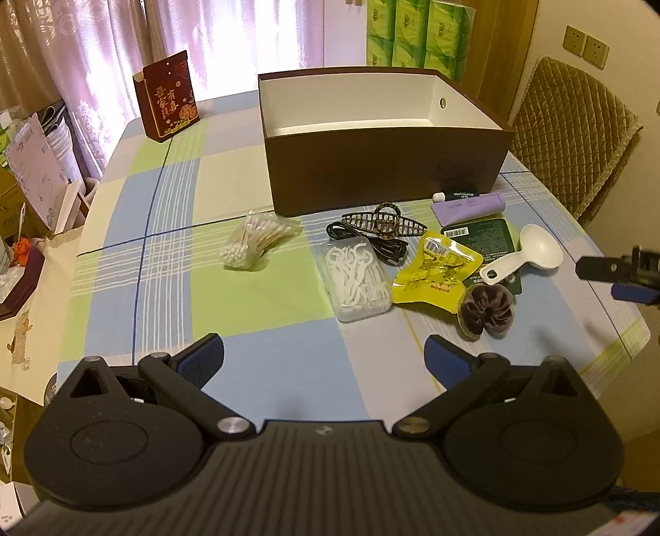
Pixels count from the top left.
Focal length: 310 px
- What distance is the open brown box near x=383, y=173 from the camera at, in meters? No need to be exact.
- Around 0.37m.
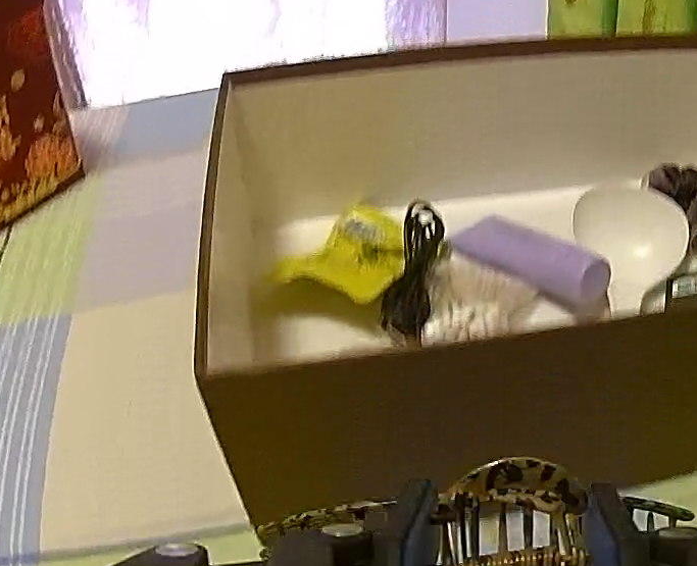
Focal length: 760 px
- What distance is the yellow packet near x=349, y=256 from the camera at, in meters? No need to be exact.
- Around 0.44m.
